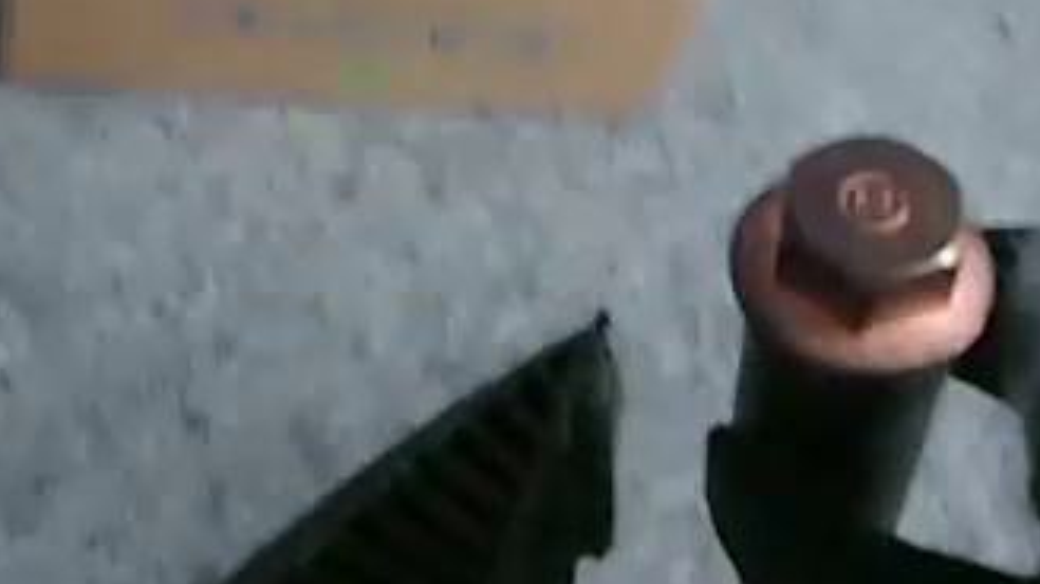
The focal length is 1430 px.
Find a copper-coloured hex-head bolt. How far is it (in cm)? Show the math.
Location: (873, 211)
Edge pixels: (861, 322), (882, 136)
Size in the image = sqrt((882 - 861)^2 + (322 - 136)^2) = 187 px
Actual size: about 1.5 cm
Distance from the camera = focal length * actual size / size in the image = 1430 * 1.5 / 187 = 11.5 cm
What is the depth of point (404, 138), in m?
0.325
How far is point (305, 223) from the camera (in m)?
0.298
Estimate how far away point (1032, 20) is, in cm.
46.8
